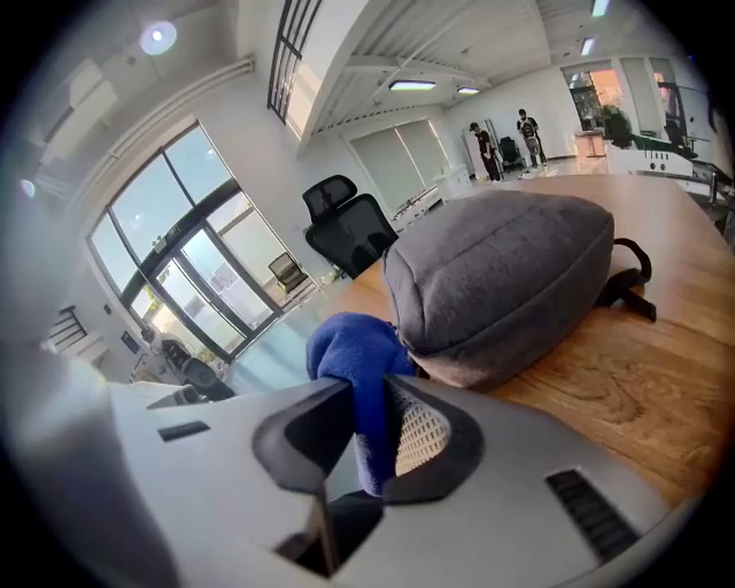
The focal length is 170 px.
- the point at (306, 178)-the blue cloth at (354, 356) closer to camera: the blue cloth at (354, 356)
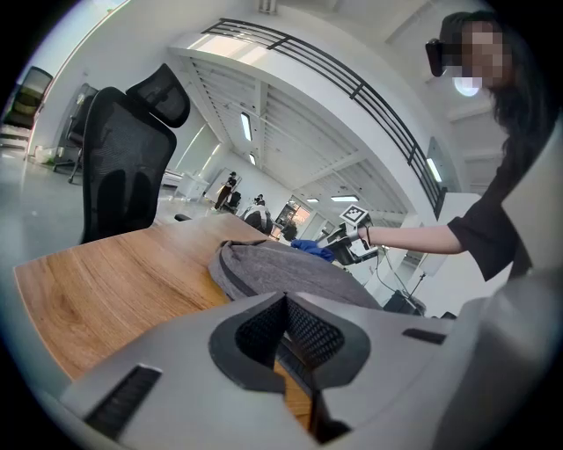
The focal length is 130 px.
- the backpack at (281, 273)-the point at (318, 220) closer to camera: the backpack at (281, 273)
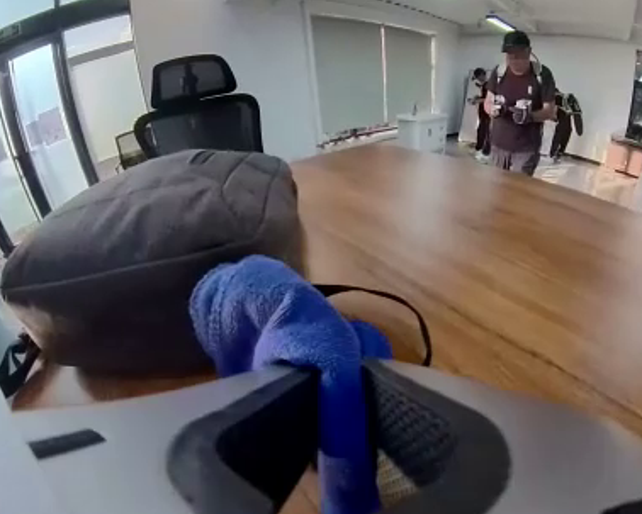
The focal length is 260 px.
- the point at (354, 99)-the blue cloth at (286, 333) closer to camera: the blue cloth at (286, 333)
